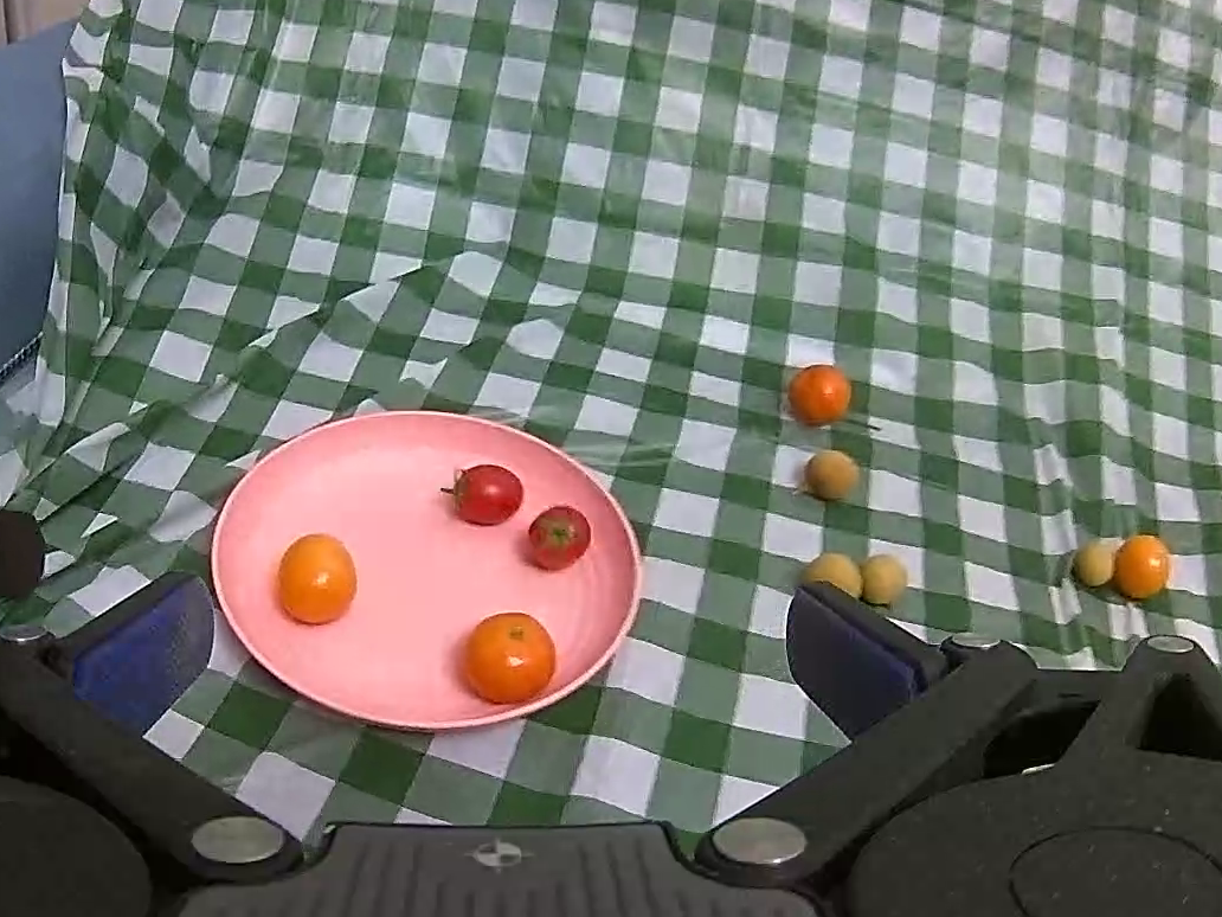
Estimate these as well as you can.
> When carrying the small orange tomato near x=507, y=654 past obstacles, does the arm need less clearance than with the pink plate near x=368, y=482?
yes
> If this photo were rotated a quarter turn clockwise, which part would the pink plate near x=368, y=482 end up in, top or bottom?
top
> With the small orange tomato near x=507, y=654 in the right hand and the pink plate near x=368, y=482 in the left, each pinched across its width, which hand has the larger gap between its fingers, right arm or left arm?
left arm
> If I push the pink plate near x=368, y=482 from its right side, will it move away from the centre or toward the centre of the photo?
away from the centre
